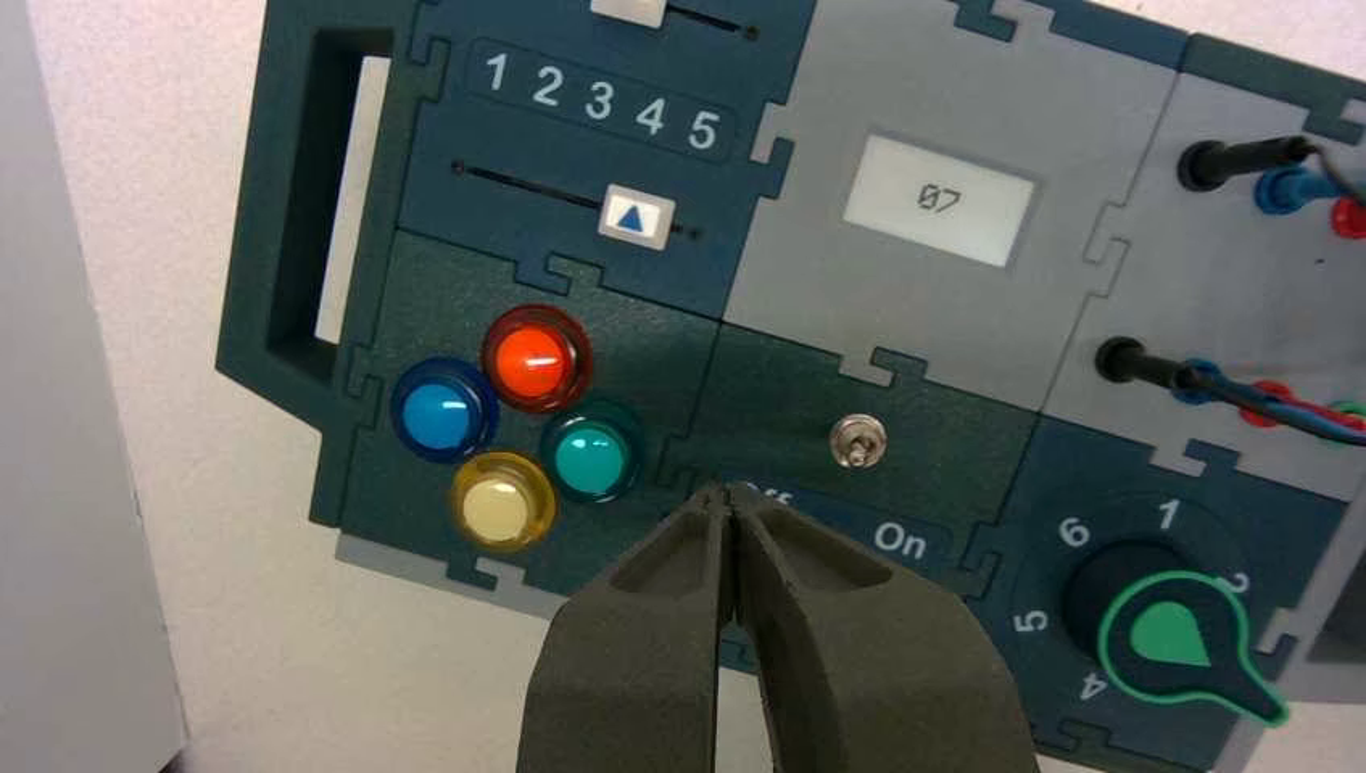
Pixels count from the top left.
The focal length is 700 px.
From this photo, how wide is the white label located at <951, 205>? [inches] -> 1.0
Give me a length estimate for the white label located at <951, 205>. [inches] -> 1.9
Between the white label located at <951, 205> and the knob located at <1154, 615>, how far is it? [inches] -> 5.4
